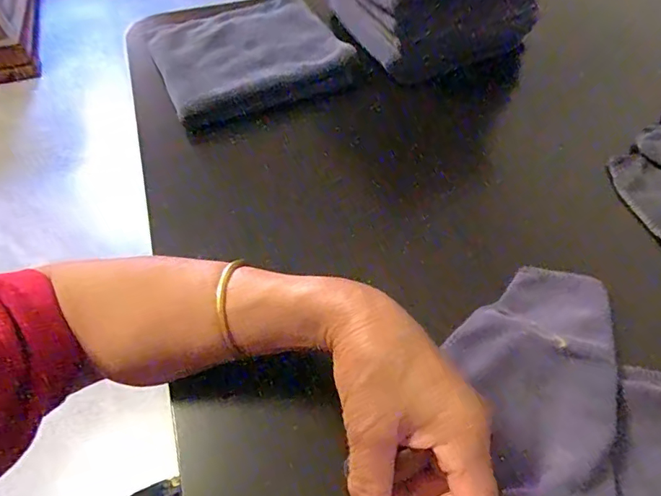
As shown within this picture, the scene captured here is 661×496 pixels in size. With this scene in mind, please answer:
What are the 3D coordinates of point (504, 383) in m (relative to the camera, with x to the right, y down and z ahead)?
(0.106, 0.083, 0.283)

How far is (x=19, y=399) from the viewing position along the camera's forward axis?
0.272 meters

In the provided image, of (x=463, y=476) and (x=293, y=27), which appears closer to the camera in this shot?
(x=463, y=476)

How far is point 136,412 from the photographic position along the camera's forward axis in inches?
43.83

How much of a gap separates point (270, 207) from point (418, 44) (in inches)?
9.92

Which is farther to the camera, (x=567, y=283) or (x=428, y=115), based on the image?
(x=428, y=115)

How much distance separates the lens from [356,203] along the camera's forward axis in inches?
25.55

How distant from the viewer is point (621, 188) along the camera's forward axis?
0.413 meters

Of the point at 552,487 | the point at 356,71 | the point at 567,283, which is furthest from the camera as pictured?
the point at 356,71

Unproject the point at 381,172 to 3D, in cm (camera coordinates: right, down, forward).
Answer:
(6.6, -9.6, 62.1)

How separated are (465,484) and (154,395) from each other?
105.3 cm

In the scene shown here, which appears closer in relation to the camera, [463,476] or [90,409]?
[463,476]

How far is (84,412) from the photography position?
3.643ft

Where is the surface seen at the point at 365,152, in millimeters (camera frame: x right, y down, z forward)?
(43, -114, 584)

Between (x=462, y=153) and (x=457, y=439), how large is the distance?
20.73 inches

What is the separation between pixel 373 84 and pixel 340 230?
217 mm

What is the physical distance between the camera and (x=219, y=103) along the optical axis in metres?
0.477

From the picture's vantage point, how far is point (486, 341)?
0.298 metres

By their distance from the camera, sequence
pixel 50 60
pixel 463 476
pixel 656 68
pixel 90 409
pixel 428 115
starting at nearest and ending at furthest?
pixel 463 476, pixel 428 115, pixel 656 68, pixel 90 409, pixel 50 60

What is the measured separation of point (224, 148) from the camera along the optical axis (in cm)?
52.6

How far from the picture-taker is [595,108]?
1.036 metres

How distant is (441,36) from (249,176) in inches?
10.09

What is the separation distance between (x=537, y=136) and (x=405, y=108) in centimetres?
67.8
